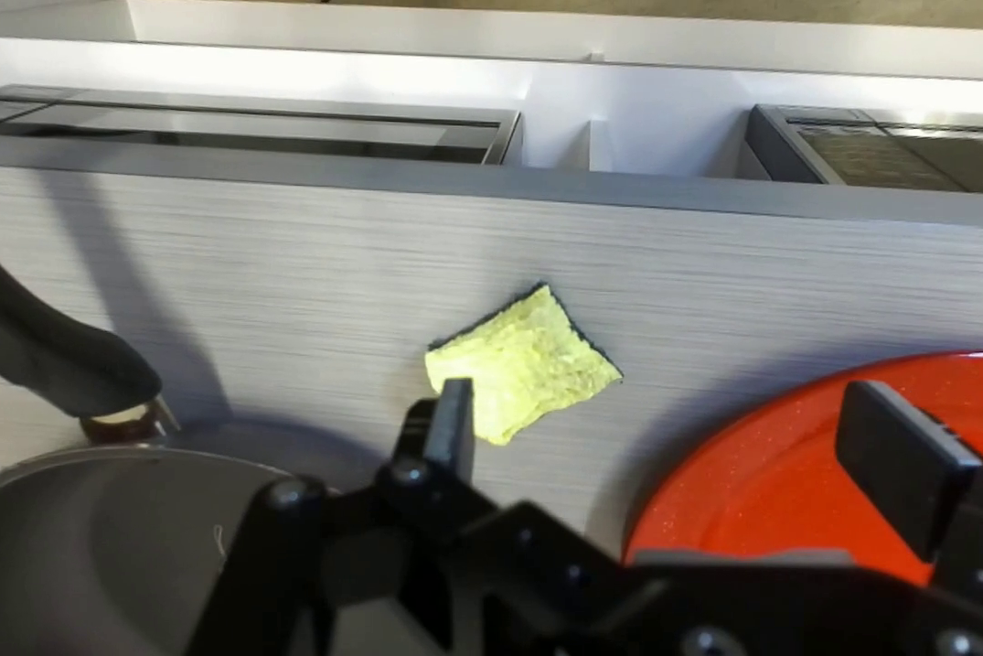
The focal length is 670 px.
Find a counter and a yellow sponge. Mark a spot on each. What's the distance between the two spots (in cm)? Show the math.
Counter: at (288, 273), depth ≈ 28.3 cm
Yellow sponge: at (530, 358), depth ≈ 27.2 cm
Gap across the image ≈ 10.8 cm
Depth gap = 28.3 − 27.2 = 1.1 cm
Total distance = √(gap across the image² + depth gap²) = √(10.8² + 1.1²) = 10.9 cm
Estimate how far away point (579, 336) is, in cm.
27.4
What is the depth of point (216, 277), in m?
0.288
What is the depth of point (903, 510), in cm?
13.4
